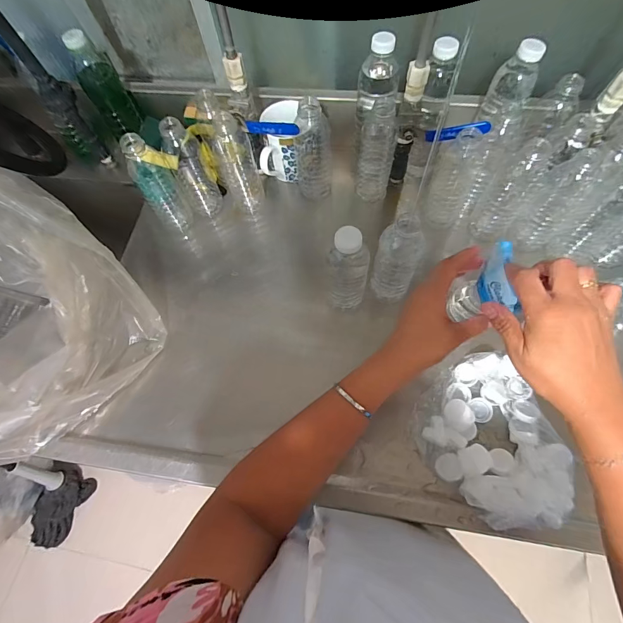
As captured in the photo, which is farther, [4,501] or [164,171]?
[4,501]

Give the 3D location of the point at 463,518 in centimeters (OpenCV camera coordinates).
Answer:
(18.6, 25.2, 44.0)

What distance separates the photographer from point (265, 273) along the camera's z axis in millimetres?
592

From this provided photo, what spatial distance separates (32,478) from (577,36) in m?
1.78

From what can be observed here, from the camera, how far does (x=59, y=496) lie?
1235 millimetres

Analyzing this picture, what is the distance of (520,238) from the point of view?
588 mm

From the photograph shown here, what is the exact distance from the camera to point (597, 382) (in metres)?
0.29

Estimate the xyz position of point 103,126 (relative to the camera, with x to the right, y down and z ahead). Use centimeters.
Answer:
(-39.2, -34.8, 68.1)

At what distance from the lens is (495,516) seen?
42.1 centimetres

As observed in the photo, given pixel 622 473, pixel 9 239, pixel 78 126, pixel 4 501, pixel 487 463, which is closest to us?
pixel 622 473

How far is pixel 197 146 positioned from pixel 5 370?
0.44 meters

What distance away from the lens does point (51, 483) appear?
4.176 feet

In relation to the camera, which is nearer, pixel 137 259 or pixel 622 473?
pixel 622 473

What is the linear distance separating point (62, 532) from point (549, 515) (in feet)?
5.00

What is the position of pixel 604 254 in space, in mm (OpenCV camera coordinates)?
(441, -86, 544)

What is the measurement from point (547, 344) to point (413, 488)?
0.838 ft

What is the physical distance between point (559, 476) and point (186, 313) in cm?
54.7

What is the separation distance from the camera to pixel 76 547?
4.210 feet

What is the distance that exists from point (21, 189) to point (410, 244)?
507mm

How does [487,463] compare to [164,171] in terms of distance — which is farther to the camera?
[164,171]

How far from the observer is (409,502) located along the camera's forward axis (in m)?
0.45

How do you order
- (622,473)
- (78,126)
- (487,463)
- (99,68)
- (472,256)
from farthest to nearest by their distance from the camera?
(78,126)
(99,68)
(487,463)
(472,256)
(622,473)

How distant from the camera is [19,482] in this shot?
1157mm
